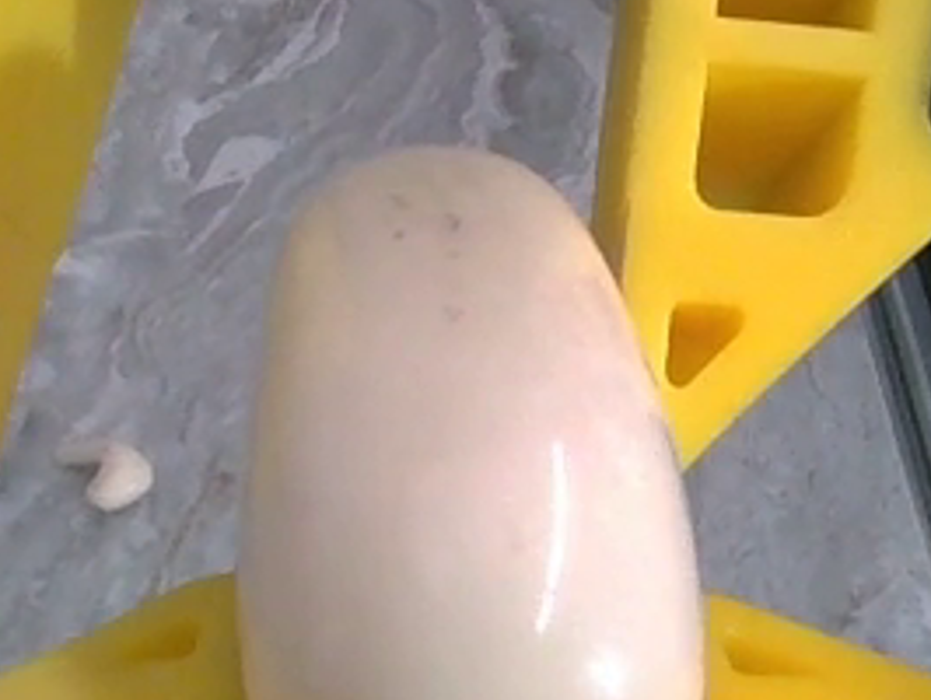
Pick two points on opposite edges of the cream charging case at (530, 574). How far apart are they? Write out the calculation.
True size ~ 2.2 cm
Edges: (236, 574), (698, 574)
Size in pixels = 698 - 236 = 462 px
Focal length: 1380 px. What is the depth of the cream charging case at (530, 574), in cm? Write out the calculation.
Distance = focal length * true size / size in pixels = 1380 * 2.2 / 462 = 6.6 cm
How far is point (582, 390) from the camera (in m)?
0.067
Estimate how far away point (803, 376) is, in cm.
40.9
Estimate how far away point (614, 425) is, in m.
0.067
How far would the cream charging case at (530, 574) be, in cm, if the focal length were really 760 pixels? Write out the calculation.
Distance = focal length * true size / size in pixels = 760 * 2.2 / 462 = 3.6 cm
